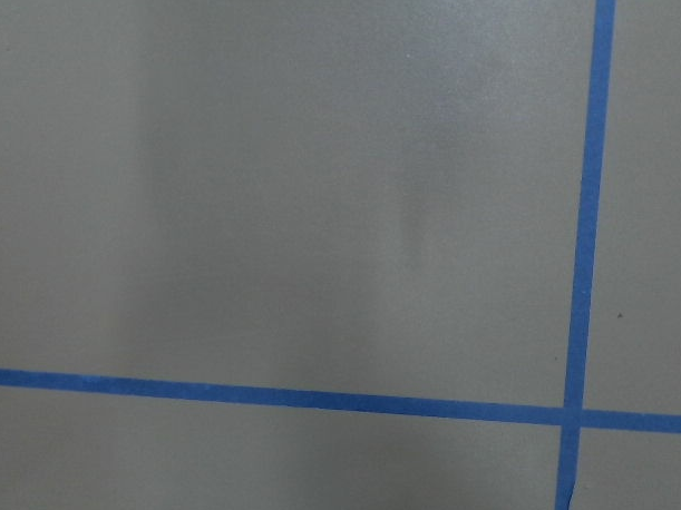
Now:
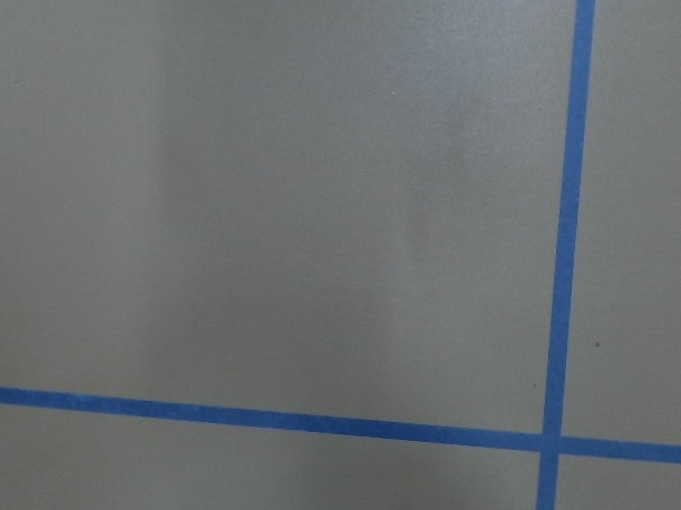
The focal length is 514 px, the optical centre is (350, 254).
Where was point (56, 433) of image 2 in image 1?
[63, 415]
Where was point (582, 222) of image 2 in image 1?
[605, 189]
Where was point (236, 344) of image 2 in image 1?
[248, 321]
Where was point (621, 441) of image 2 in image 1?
[643, 414]
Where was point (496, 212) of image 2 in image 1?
[516, 180]
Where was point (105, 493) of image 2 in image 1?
[116, 475]
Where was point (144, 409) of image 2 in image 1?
[153, 389]
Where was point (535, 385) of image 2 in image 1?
[556, 359]
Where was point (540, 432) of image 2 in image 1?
[560, 406]
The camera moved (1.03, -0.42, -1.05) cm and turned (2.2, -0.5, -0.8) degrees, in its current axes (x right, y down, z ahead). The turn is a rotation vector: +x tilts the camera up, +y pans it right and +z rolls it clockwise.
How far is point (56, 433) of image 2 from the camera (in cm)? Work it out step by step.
In image 1: (63, 415)
Lens distortion: small
Without the rotation = (63, 415) rotated by (-2.2, 0.5, 0.8) degrees = (63, 432)
Disparity in x = 63 - 56 = 7 px, too small to triangulate
Depth by eye ≈ 30.4 cm
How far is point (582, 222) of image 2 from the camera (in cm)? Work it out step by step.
In image 1: (605, 189)
Lens distortion: small
Without the rotation = (605, 189) rotated by (-2.2, 0.5, 0.8) degrees = (610, 212)
Disparity in x = 610 - 582 = 28 px
Pixels from centre = 610 - 350 = 260 px
Depth = (focal length · move right - pixels from centre · move ahead) / disparity = (514 · 1.03 - 260 · (-1.05)) / 28 = (529.42 - (-273)) / 28 = 802.42 / 28 = 28.7 cm
